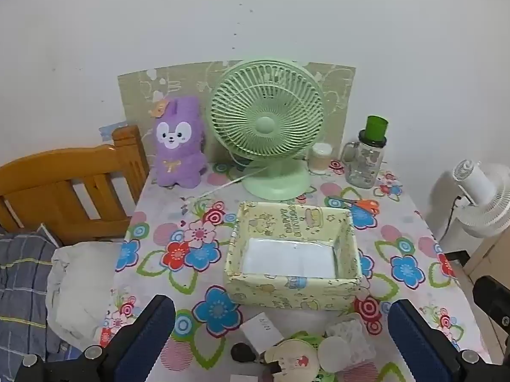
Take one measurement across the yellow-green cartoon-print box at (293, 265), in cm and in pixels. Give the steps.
Actual size: about 17.8 cm
Edges: (290, 308), (298, 205)
Size in pixels = sqrt((298 - 290)^2 + (308 - 205)^2) = 103 px
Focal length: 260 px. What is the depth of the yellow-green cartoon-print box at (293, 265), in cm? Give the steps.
Depth = focal length * actual size / size in pixels = 260 * 17.8 / 103 = 44.9 cm
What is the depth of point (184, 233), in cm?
52.6
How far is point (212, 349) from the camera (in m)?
0.367
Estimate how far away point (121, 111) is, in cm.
54.9
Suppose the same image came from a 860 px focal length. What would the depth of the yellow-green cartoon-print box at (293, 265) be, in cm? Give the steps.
Depth = focal length * actual size / size in pixels = 860 * 17.8 / 103 = 148.6 cm
